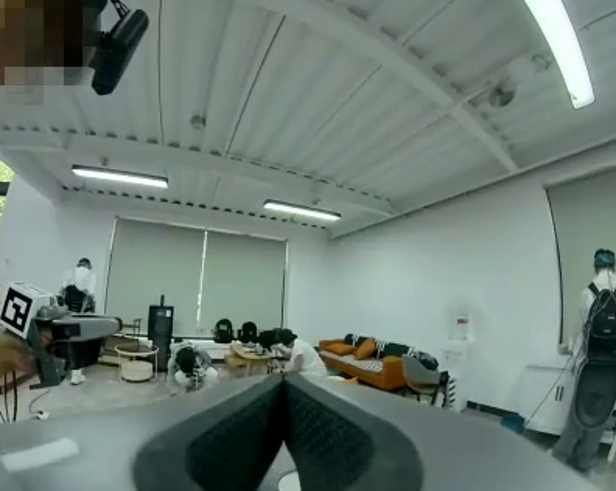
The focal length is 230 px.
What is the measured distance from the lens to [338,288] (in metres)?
5.141

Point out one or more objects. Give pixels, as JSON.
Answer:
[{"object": "standing person", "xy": [601, 325]}]

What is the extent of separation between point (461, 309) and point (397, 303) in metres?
1.203

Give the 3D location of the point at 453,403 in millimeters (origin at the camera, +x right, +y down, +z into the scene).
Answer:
(1783, 1838, 2265)

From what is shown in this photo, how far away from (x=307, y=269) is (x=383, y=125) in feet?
12.074

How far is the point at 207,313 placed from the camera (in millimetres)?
4271

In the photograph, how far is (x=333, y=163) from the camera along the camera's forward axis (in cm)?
282.0

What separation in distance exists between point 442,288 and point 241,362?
3119 millimetres

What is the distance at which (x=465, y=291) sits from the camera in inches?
111.35

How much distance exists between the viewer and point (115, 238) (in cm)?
365.0

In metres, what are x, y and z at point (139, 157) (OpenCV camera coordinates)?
(-1.853, -1.016, 2.173)

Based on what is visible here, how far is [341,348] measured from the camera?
3.953 meters

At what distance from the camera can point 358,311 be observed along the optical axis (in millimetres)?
4498

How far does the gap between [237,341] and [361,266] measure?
2.861 metres

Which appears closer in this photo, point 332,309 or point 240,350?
point 240,350

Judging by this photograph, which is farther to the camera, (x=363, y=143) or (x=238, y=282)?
(x=238, y=282)

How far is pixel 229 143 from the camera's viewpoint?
238.1 centimetres
